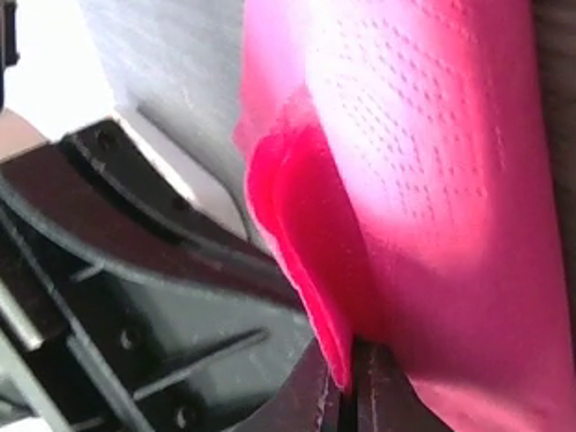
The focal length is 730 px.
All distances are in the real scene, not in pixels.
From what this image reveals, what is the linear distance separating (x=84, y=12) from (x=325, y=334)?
0.441 meters

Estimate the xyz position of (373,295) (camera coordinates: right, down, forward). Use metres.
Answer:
(0.016, 0.015, 0.133)

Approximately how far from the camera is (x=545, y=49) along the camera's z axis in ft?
0.346

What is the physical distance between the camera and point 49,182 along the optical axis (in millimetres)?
220

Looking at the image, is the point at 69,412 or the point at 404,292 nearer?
the point at 404,292

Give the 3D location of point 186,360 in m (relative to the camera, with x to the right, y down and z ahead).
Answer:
(-0.029, 0.042, 0.213)

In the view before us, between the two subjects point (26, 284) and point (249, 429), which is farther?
point (26, 284)

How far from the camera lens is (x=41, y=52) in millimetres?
595

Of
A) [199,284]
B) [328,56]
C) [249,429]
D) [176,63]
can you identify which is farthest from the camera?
[176,63]

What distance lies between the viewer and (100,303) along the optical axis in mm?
220

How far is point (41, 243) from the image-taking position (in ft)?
0.711

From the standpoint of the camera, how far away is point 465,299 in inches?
4.69

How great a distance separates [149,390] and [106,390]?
0.014m

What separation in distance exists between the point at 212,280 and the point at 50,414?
0.207 ft

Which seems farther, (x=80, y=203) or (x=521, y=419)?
(x=80, y=203)

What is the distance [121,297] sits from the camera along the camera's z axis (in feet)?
0.729

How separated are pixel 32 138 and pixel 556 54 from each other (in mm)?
189

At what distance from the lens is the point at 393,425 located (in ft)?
0.302

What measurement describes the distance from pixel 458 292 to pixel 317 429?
39mm

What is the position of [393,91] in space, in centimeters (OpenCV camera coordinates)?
(1.6, -1.9, 11.0)

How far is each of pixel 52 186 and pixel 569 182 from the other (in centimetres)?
15.6

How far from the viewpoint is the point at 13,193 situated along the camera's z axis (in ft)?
0.691

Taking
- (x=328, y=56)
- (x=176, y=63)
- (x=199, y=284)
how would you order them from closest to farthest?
(x=328, y=56) < (x=199, y=284) < (x=176, y=63)
